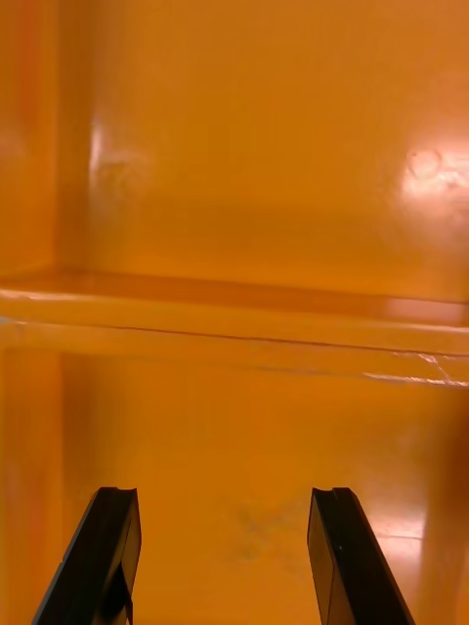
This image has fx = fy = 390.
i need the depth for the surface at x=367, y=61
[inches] about 8.8 in
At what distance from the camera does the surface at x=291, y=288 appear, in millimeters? about 247 mm
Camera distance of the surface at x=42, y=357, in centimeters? about 23.0 cm
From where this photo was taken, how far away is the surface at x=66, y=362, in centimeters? about 25.8 cm
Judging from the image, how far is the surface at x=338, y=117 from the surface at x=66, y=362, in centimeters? about 23.2 cm
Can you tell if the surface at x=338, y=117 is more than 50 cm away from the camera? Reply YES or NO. NO
